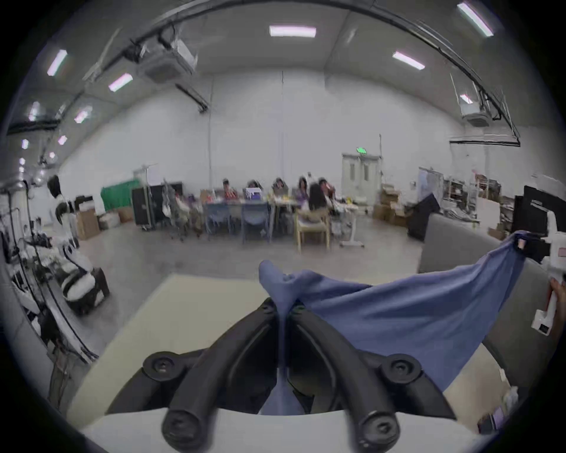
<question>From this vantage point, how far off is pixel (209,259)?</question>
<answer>258 centimeters</answer>
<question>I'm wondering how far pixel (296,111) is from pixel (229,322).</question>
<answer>616 centimeters</answer>
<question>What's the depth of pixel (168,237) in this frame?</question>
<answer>353 centimeters</answer>
